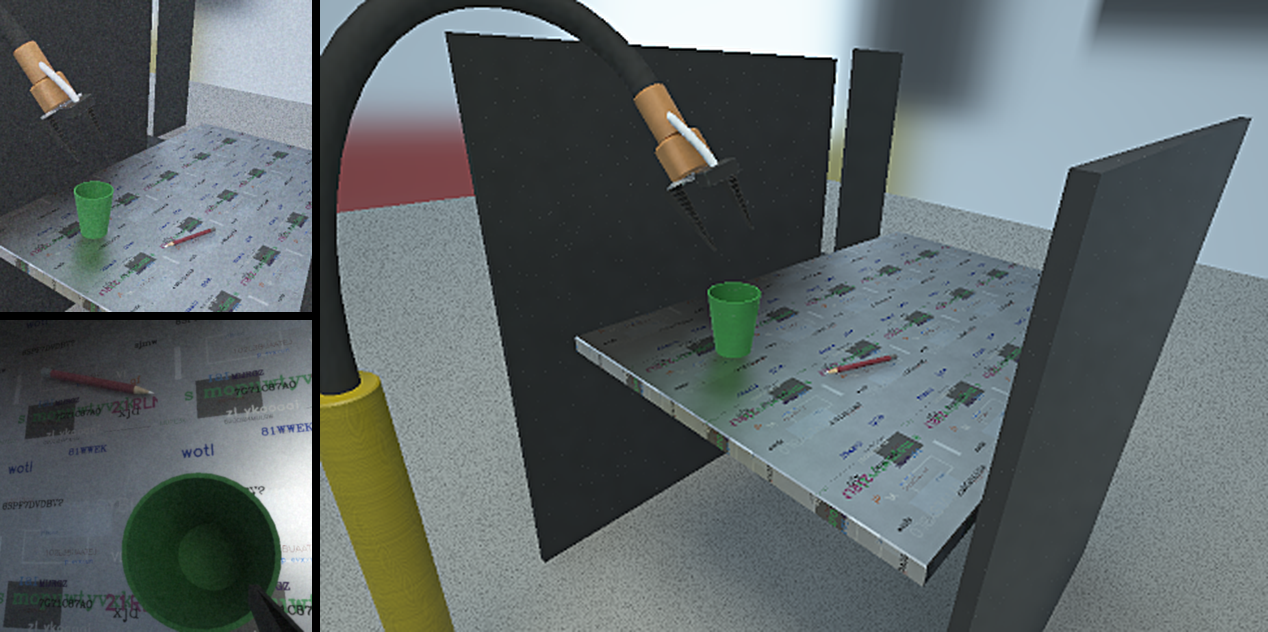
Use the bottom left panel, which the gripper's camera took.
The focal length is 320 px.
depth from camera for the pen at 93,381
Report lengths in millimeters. 345 millimeters
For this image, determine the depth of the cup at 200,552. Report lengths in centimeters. 27.5 centimeters
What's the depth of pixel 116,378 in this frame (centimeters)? 35.0 centimeters
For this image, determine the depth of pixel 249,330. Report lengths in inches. 12.9 inches
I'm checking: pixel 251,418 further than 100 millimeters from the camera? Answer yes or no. yes
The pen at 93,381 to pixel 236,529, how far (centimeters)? 21.6 centimeters
